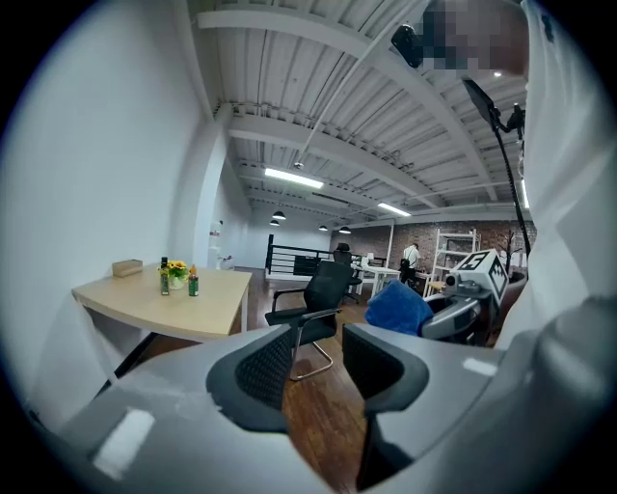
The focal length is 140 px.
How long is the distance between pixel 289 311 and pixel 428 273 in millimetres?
4299

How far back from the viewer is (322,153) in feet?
7.032

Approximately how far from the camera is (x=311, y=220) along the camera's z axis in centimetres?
564.3

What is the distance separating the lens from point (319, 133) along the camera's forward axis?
79.34 inches

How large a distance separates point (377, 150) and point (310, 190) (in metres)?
2.267

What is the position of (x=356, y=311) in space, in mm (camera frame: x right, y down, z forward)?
(854, 1182, 2578)

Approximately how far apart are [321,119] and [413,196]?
10.320 feet

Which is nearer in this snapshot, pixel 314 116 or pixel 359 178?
pixel 314 116

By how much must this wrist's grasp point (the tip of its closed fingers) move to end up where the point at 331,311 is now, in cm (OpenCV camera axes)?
(13.6, 39.5, 88.6)

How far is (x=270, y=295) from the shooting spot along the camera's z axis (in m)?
2.801

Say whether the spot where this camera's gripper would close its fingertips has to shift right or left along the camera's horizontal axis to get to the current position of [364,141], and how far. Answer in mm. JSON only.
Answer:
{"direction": "right", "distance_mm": 898}

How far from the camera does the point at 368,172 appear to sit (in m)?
2.435

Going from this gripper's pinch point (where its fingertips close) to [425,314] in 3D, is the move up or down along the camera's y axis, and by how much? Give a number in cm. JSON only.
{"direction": "down", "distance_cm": 3.5}

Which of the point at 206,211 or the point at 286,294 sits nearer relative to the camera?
the point at 206,211

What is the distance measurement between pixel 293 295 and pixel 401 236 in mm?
4194

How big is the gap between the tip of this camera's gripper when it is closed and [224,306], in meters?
0.740

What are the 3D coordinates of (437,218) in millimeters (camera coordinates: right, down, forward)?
(3717, -898, 3473)

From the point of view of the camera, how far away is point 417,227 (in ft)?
13.510

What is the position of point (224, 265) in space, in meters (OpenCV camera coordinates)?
(-2.066, 0.403, 3.158)

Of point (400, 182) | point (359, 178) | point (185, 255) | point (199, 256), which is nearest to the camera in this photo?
point (185, 255)

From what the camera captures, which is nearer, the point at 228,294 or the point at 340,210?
the point at 228,294

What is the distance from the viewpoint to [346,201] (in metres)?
4.569

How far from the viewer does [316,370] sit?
1107 millimetres

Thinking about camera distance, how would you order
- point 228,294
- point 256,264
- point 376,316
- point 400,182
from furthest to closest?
point 256,264
point 400,182
point 228,294
point 376,316

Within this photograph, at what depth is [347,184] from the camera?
12.811 feet

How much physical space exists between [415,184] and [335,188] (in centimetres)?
221.0

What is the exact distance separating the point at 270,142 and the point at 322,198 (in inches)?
106.46
